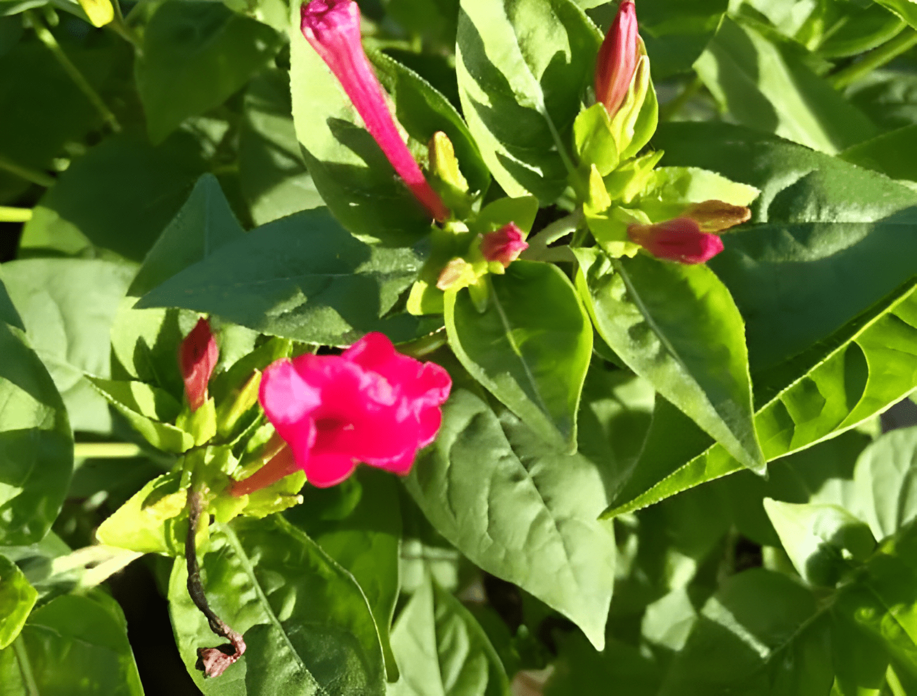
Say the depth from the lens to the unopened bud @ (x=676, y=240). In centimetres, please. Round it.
17
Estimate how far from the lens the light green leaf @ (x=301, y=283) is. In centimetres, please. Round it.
18
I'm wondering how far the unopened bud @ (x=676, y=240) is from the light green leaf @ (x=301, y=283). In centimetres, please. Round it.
6
